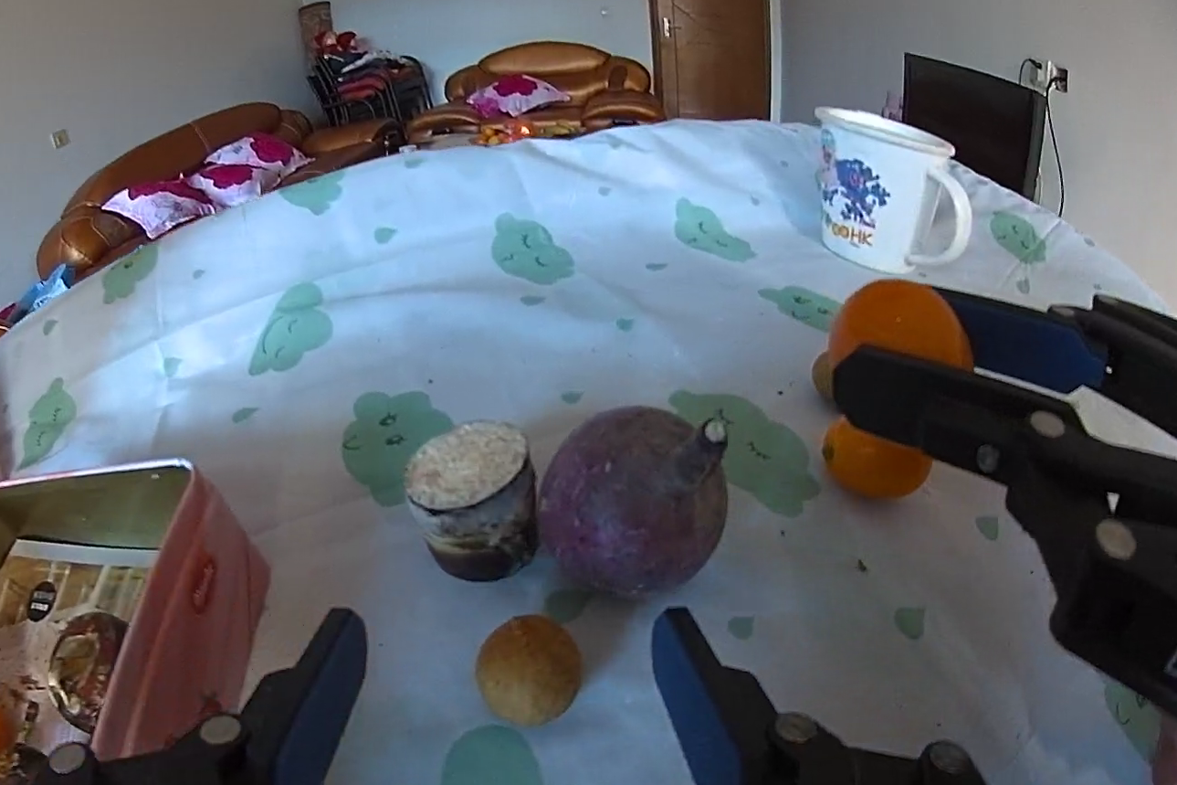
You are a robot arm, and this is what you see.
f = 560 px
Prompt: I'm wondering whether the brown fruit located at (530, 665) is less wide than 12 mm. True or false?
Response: False.

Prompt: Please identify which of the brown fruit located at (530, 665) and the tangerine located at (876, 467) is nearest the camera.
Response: The brown fruit.

